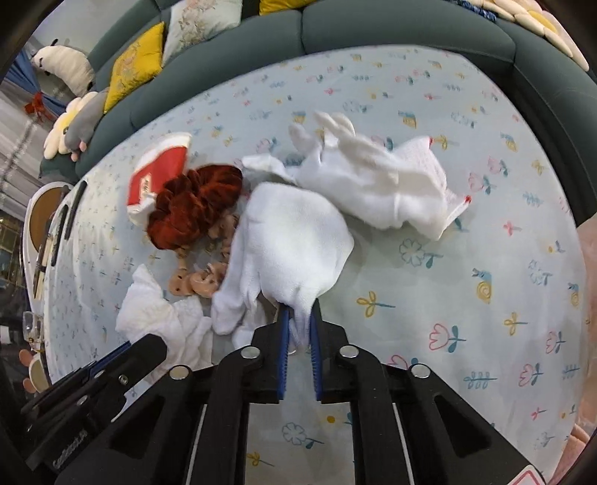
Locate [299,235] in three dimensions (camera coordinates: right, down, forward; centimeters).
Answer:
(0.0, -0.8, 12.1)

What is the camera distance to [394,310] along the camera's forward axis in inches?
4.66

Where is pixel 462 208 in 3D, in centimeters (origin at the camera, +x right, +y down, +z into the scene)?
(9.8, -2.6, 11.3)

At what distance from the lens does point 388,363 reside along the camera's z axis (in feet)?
0.36

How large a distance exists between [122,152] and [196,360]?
422mm

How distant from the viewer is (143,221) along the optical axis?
177 mm

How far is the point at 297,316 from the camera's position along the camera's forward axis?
11.0 centimetres

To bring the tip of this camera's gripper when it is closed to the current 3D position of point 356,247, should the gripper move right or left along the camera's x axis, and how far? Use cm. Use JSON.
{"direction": "right", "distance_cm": 3.3}

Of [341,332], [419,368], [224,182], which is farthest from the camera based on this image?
[224,182]

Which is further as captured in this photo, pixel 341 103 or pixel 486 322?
pixel 341 103

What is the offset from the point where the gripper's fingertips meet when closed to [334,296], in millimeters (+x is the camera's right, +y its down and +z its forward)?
(19, -10, 2)

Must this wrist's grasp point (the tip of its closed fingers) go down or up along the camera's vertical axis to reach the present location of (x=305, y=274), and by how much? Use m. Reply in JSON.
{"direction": "up", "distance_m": 0.025}

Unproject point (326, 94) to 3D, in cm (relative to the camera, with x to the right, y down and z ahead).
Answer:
(2.6, -15.3, 18.9)

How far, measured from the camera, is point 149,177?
191mm

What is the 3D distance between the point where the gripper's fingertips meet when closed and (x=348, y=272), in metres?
0.04

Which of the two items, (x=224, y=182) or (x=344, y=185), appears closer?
(x=344, y=185)

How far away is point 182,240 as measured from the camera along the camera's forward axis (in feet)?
0.46

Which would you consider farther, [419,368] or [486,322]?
[486,322]

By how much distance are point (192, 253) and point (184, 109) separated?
0.26 meters

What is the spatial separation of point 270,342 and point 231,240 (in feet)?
0.28

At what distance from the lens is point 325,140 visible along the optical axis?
0.14 metres

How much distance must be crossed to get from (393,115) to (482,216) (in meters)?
0.11

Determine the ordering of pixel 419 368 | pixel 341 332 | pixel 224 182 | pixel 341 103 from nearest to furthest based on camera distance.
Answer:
pixel 419 368, pixel 341 332, pixel 224 182, pixel 341 103

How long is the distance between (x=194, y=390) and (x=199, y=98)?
1.212ft

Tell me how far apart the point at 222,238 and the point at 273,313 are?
0.07 metres

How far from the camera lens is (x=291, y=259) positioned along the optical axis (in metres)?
0.12

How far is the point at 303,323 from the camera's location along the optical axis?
0.11m
